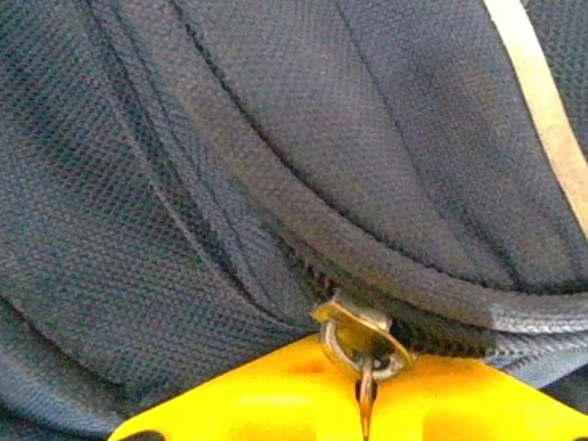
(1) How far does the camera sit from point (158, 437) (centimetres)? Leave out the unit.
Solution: 6.7
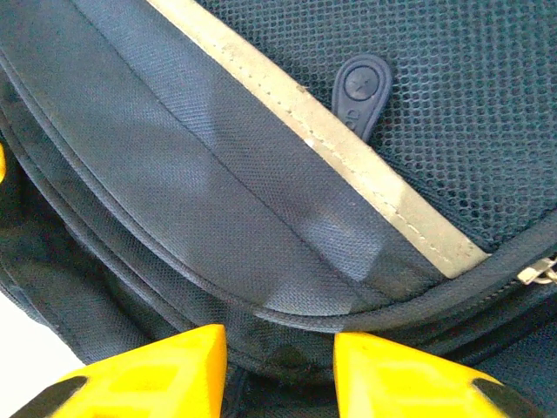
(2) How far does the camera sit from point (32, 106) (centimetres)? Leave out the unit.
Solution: 11.4
